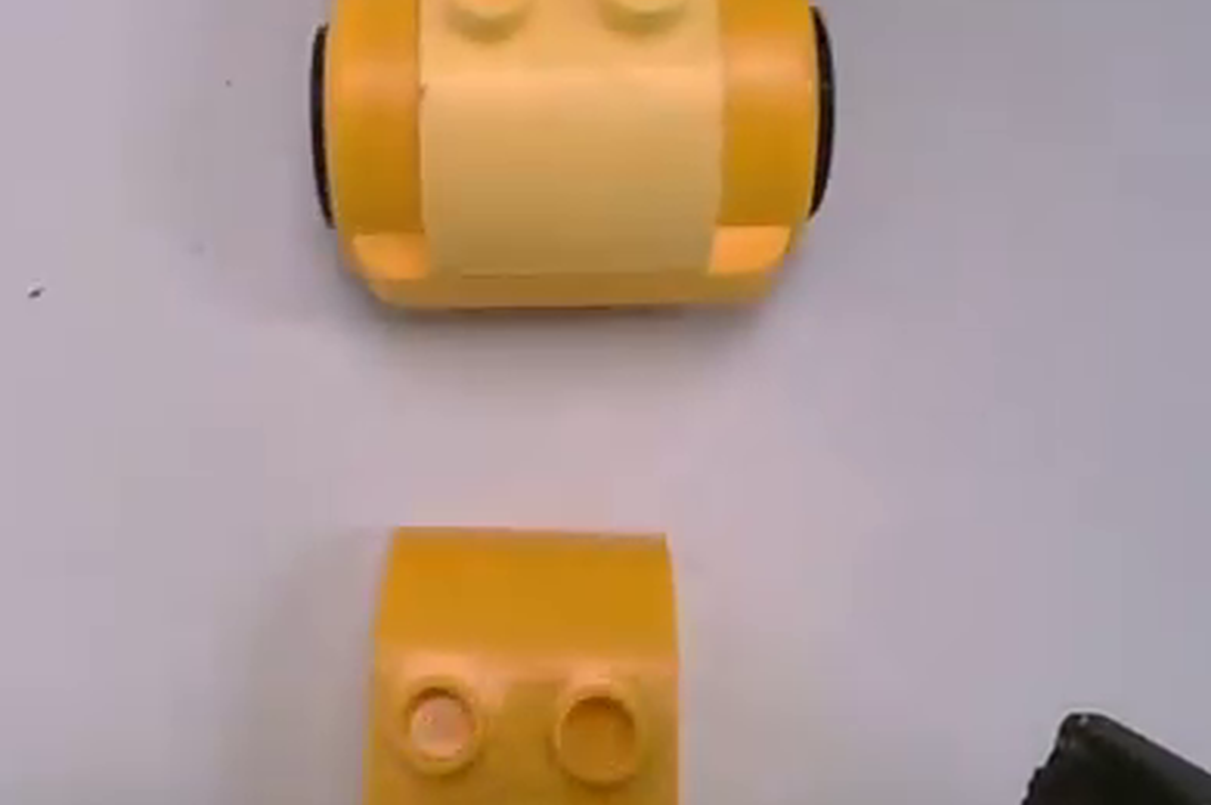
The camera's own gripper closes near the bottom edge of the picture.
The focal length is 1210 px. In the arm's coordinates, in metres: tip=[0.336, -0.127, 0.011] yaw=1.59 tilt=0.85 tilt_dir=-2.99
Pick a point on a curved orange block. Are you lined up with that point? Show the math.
Curved orange block: at (521, 797)
Spot straight below the gripper: (484, 787)
Error right in the picture ≈ 0.004 m
Error up in the picture ≈ 0.000 m
Picture right, in the arm's axes = (cos(yaw), sin(yaw)) = (cos(1.59), sin(1.59)) = (-0.019, 1.000)
Picture up, in the arm's axes = (-sin(yaw), cos(yaw)) = (-1.000, -0.019)
Move = error right · picture right + error up · picture up = 0.004 · (-0.019, 1.000) + 0.000 · (-1.000, -0.019) = (0.000, 0.004) m
Goal = tip + move = (0.336, -0.127) + (0.000, 0.004) = (0.336, -0.123) m
Length of the move = √(0.000² + 0.004²) = 0.004 m
Lined up (within 0.02 m)? 0.004 < 0.02, so yes
